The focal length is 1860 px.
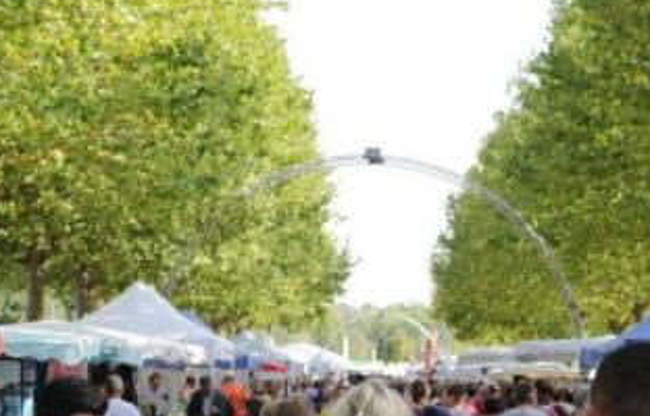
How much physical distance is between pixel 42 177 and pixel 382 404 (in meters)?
26.6

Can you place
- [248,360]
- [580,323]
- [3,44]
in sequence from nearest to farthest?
[3,44] → [248,360] → [580,323]

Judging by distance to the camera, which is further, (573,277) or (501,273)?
(501,273)

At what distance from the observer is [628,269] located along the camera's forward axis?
158ft

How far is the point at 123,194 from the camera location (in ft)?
115

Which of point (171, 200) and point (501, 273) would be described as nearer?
point (171, 200)

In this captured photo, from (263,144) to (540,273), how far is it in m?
18.9

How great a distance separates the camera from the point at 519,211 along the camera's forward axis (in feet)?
208

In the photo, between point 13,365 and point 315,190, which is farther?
point 315,190

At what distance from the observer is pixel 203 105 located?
104 ft

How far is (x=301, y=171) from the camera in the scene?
176 feet

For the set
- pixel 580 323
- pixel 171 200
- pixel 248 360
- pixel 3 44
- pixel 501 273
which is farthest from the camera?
pixel 501 273

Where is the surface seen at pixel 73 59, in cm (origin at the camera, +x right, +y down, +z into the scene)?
(-352, -209, 2626)

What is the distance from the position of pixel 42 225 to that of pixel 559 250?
1340 cm

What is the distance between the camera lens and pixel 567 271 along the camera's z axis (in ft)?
176

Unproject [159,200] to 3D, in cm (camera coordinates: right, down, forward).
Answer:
(-316, -14, 3553)

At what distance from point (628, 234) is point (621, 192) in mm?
3686

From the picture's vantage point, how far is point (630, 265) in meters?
45.2

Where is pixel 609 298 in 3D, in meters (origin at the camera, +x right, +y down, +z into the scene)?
(9.89, 3.15, 64.78)

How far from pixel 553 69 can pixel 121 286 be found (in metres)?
19.8

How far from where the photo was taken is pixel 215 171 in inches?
1468

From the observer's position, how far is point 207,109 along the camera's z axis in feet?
108

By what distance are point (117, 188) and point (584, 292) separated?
106ft
